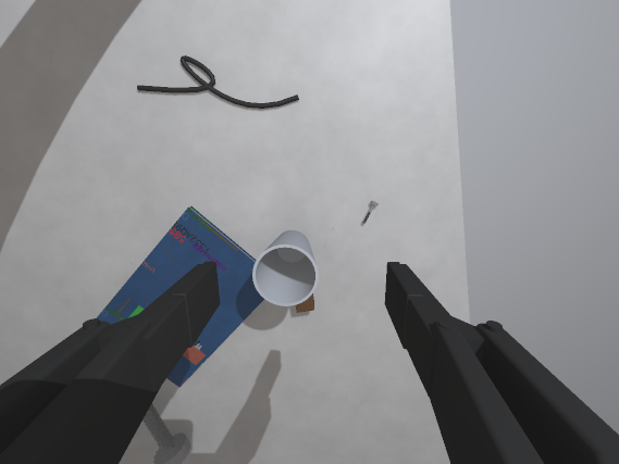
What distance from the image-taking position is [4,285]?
41.1cm

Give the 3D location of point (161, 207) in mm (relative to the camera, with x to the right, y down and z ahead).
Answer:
(-191, -33, 382)

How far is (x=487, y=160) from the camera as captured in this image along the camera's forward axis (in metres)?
1.004

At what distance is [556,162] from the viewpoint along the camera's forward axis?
100.3 cm

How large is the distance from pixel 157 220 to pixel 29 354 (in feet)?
0.949

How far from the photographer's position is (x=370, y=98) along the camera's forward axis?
13.71 inches

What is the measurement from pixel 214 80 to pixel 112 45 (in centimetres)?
12.2

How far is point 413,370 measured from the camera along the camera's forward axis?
43.8cm

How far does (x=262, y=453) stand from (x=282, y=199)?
409 millimetres

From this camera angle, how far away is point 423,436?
0.467 meters

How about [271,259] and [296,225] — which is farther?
[296,225]

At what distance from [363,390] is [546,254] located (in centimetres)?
102.8

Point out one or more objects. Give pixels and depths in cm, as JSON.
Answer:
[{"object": "cup", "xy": [286, 270], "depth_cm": 37.2}, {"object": "cube", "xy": [306, 304], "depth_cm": 38.8}, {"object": "book", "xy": [175, 262], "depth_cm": 39.0}, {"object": "bolt", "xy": [370, 211], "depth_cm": 37.4}]

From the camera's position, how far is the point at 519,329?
1.159 metres

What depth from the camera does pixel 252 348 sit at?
431 mm

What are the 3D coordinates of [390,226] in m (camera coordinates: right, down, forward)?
(0.105, -0.008, 0.386)
